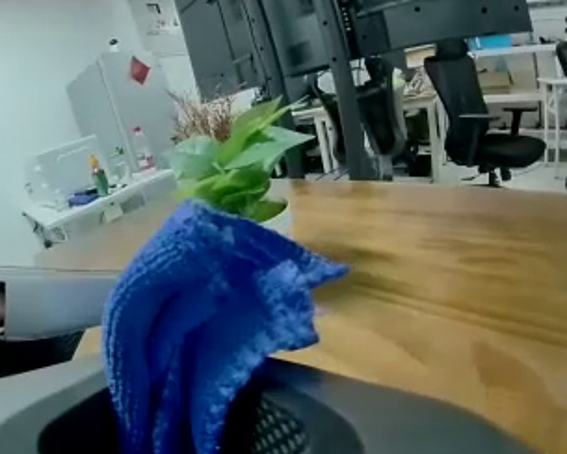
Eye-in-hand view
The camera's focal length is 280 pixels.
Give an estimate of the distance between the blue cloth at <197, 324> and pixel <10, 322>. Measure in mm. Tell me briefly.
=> Estimated: 95 millimetres.
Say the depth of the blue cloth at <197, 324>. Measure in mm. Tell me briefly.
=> Depth: 79 millimetres.
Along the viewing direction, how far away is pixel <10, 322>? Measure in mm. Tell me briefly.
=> Maybe 83 millimetres.
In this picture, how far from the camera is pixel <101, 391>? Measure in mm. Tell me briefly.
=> It's roughly 62 millimetres from the lens.
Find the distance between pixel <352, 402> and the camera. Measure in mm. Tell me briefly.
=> 72 millimetres or so.
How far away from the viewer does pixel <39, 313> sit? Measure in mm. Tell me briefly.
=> I'd say 93 millimetres.
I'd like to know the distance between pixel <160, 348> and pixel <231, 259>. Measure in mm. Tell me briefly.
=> I'd say 35 millimetres.
